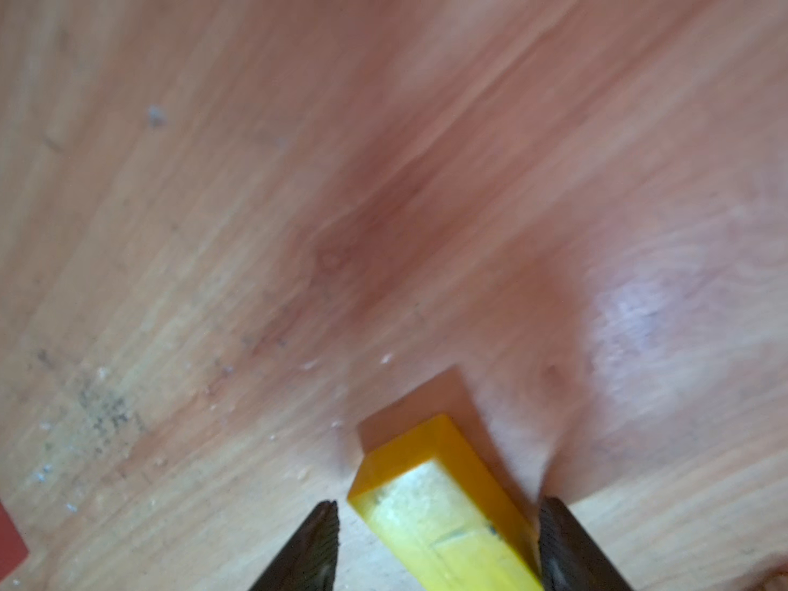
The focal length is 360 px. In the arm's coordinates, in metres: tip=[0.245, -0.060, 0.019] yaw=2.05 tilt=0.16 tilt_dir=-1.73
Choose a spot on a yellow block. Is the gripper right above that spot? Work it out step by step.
Yellow block: pixel (427, 498)
Going straight down, the gripper lands at: (443, 520)
Offset right in the picture ≈ -0.004 m
Offset up in the picture ≈ 0.012 m
Picture right, in the arm's axes = (cos(yaw), sin(yaw)) = (cos(2.05), sin(2.05)) = (-0.461, 0.887)
Picture up, in the arm's axes = (-sin(yaw), cos(yaw)) = (-0.887, -0.461)
Move = offset right · picture right + offset up · picture up = -0.004 · (-0.461, 0.887) + 0.012 · (-0.887, -0.461) = (-0.009, -0.009) m
Target = tip + move = (0.245, -0.060) + (-0.009, -0.009) = (0.236, -0.069) m
Distance to move = √((-0.009)² + (-0.009)²) = 0.013 m
Lined up (within 0.02 m)? 0.013 < 0.02, so yes
